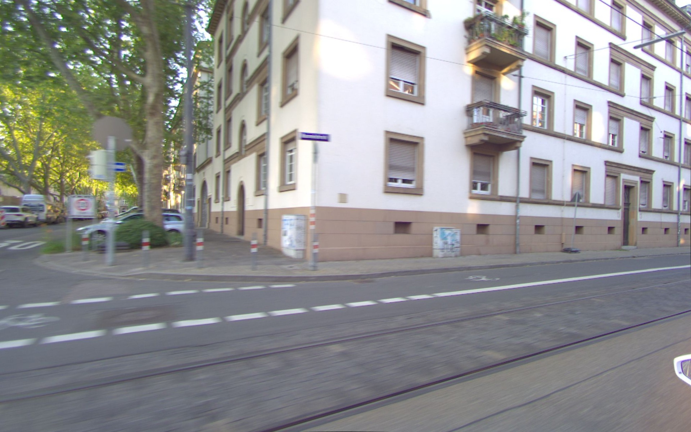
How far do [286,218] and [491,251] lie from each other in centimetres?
856

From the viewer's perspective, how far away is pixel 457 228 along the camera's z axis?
13926mm

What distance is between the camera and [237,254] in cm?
1115

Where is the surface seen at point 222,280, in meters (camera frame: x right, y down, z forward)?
(-2.83, 1.34, 7.99)

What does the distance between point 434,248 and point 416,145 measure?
12.2 feet

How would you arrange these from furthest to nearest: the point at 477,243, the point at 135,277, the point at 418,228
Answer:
the point at 477,243 → the point at 418,228 → the point at 135,277

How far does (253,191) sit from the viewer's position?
16.5 m

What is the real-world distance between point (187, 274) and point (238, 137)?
42.1ft

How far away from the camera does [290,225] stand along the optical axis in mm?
11429

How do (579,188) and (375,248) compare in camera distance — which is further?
(579,188)

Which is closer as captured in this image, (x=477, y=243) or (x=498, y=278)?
(x=498, y=278)

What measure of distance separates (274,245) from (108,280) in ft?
21.8

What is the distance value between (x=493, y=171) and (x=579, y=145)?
7.12m

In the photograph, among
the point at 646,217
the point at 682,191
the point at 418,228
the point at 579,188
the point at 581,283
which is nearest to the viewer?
the point at 581,283

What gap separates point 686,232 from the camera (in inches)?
1038

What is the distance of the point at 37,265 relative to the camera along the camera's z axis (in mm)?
9302

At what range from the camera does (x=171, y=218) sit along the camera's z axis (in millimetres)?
16429

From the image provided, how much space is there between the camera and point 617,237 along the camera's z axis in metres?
20.9

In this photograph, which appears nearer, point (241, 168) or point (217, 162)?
point (241, 168)

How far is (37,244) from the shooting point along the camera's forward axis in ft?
46.0

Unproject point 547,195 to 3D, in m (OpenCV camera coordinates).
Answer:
(9.68, -1.07, 17.16)

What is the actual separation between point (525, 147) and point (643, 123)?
1251cm

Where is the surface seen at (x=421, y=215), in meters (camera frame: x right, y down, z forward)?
(2.72, -0.10, 13.14)
